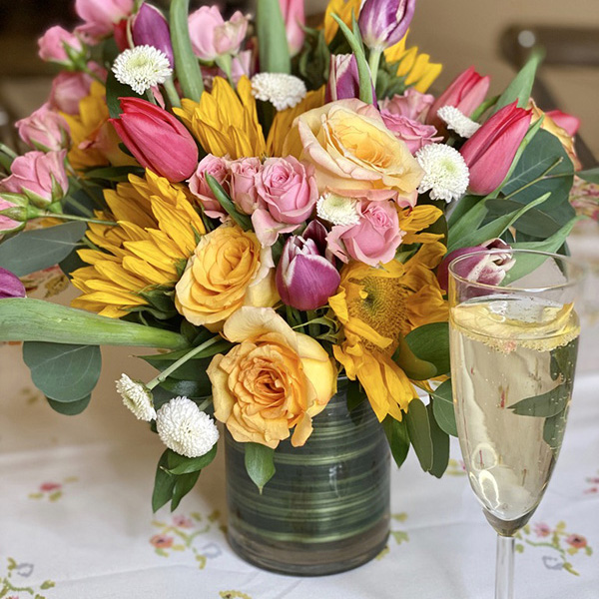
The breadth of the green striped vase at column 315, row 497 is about 13.1 cm.
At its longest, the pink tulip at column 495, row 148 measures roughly 6.4 cm.
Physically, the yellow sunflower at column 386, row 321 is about 11.1 cm in length.
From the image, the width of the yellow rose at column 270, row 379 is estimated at 7.6 cm.
